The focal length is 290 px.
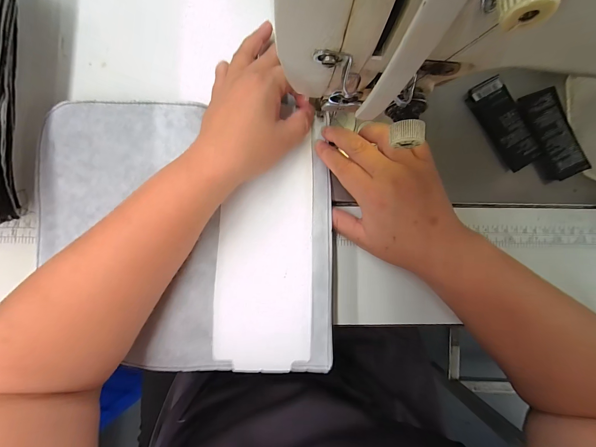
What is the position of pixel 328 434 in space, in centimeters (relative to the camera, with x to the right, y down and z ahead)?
(2.7, 18.4, 25.1)

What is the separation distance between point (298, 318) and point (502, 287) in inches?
6.70

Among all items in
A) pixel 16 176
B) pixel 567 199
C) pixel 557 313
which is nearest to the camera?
pixel 557 313

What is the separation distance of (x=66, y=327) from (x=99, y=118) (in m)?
0.19

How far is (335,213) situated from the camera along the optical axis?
271mm

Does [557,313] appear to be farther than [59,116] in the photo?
No

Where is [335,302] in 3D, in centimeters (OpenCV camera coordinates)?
(3.7, 7.8, 28.5)

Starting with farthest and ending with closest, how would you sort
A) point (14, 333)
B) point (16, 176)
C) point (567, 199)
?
point (567, 199) → point (16, 176) → point (14, 333)

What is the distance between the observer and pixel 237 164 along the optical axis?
22.8 cm

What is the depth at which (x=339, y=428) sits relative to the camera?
0.847ft

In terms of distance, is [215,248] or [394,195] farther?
[215,248]

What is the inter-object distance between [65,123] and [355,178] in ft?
0.90

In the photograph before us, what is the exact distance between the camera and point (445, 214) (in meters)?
0.24

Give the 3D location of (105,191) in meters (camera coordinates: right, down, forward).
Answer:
(-0.185, -0.031, 0.275)

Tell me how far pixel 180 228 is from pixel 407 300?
0.22m

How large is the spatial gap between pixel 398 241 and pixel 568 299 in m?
0.15

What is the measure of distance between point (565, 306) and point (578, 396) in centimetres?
7.0

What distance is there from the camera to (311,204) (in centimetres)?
27.2

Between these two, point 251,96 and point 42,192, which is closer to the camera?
point 251,96

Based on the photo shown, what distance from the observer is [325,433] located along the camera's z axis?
0.821 ft

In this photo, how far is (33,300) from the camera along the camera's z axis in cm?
18.7

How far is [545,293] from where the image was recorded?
23.6cm

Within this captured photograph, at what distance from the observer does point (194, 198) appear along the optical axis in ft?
0.71
